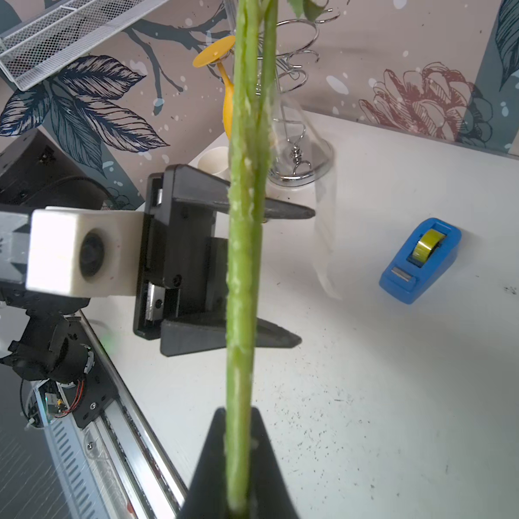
Whats the length of the blue tape dispenser
Answer in centimetres. Roughly is fine. Answer in JSON.
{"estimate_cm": 12}
How much distance separates the camera from the blue tape dispenser in centimetres? Roughly is fine. Answer in JSON.
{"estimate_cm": 40}
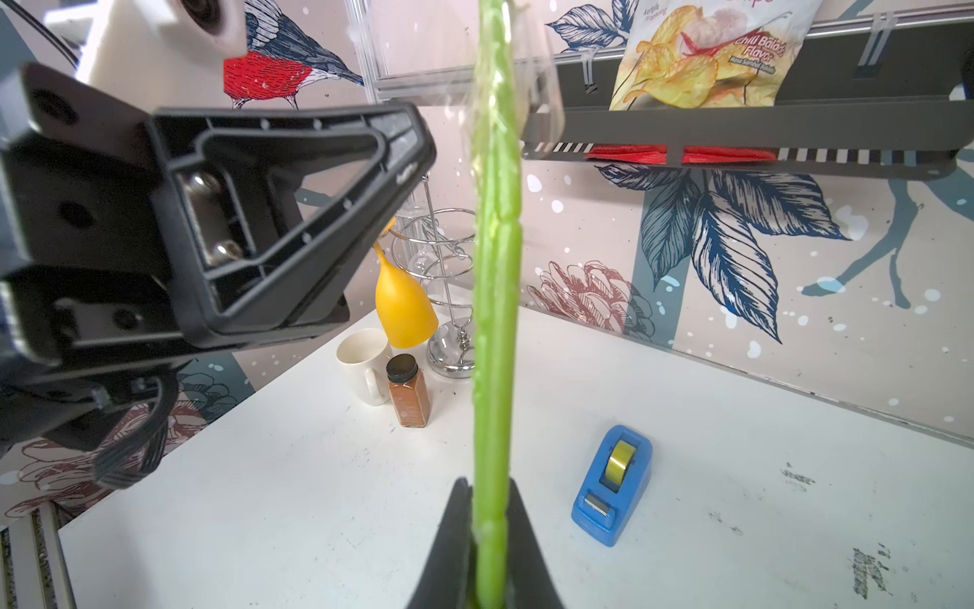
How much distance separates the camera from the spice jar in centimetres? Roughly is fine. Answer in JSON.
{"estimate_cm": 48}
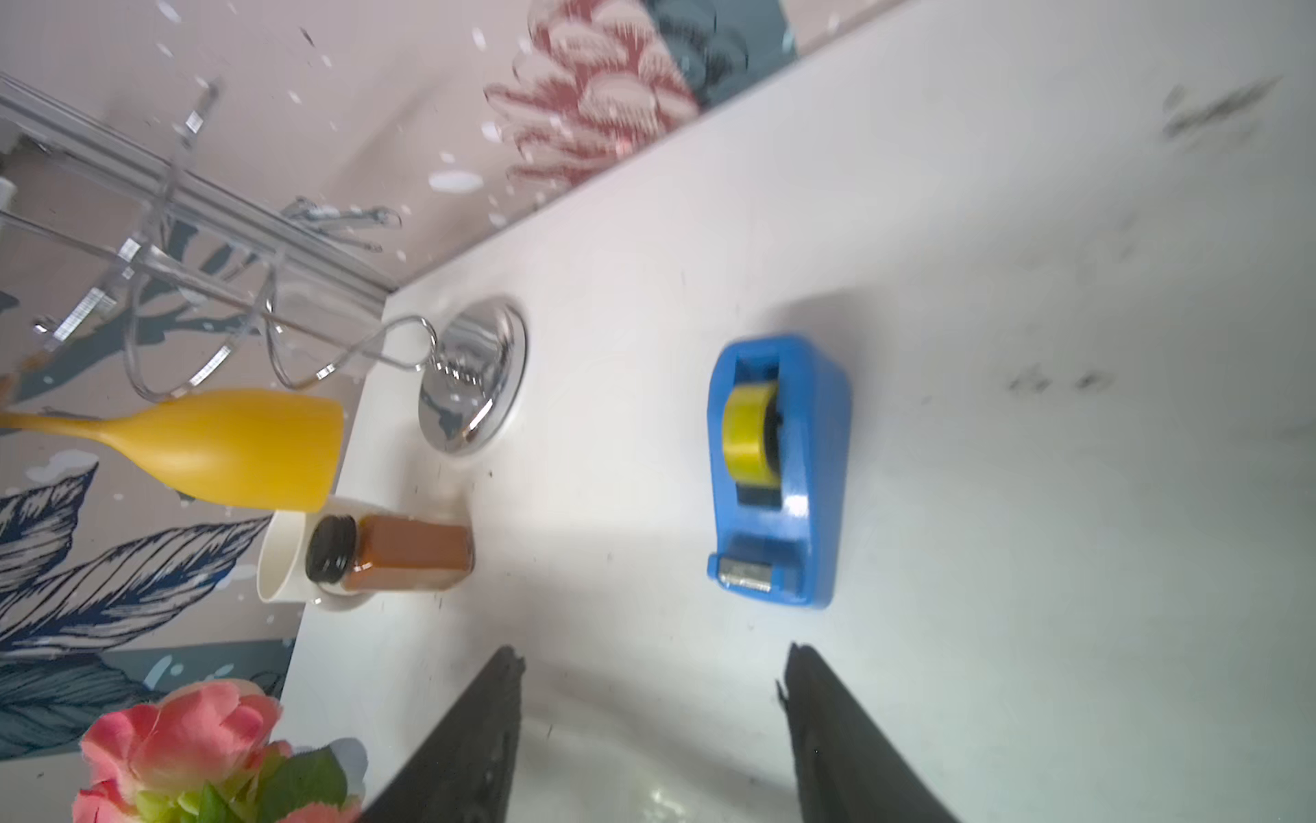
How much distance separates the camera from the yellow-green tape roll in centimetres? Roughly is fine. Answer in JSON.
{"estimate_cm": 20}
